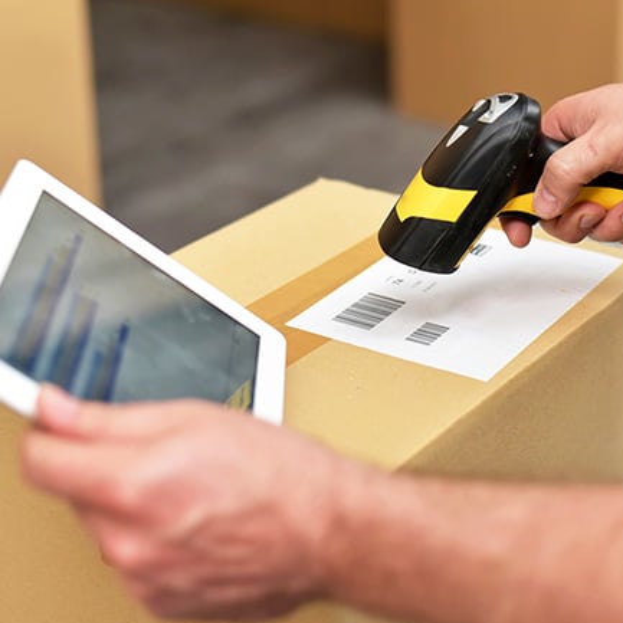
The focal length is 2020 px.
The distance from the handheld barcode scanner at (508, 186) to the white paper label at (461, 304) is 6.8 centimeters.
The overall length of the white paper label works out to 17.8 centimeters.
